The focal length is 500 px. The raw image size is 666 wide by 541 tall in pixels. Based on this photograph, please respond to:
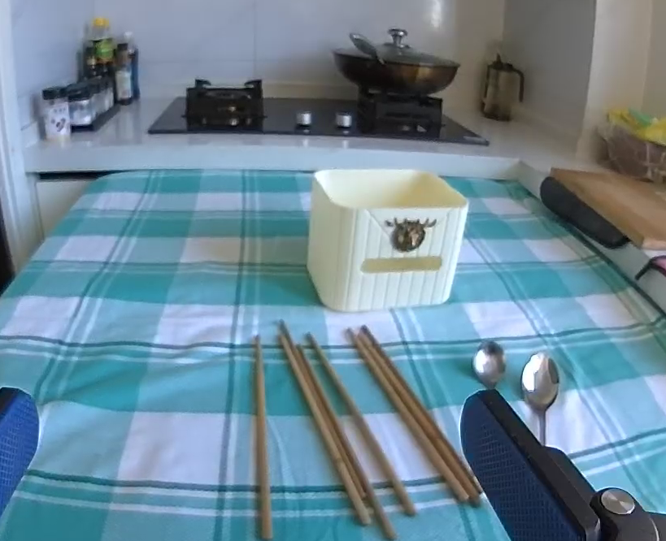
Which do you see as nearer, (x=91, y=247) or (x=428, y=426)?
(x=428, y=426)

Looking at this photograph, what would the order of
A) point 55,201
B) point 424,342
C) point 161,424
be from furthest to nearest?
1. point 55,201
2. point 424,342
3. point 161,424

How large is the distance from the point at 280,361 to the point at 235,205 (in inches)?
15.47

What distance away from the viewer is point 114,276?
0.567 meters

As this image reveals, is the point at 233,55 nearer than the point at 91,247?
No

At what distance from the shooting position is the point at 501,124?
134.6 centimetres

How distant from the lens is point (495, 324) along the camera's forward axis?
56.3 centimetres

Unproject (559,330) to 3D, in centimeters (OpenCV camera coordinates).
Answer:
(27.5, 7.3, 56.2)

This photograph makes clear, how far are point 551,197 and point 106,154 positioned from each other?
2.780ft

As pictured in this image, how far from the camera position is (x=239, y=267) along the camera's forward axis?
62.3 centimetres

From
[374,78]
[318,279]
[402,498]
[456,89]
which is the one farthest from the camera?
[456,89]

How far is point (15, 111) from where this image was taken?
0.789 meters

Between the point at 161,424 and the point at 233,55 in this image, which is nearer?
the point at 161,424

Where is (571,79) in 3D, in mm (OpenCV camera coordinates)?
(621, -466, 1106)

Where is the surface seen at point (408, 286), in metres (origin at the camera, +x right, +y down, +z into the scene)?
(0.086, 0.018, 0.564)

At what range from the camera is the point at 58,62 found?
99.1 cm

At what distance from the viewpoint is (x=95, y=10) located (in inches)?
47.11

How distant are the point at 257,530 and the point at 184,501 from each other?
0.057m

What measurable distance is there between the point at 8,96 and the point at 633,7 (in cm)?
141.1

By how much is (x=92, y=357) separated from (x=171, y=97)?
1.106 m

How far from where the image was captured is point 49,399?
380 millimetres

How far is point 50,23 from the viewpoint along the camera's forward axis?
910 mm

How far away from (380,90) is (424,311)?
2.379 feet
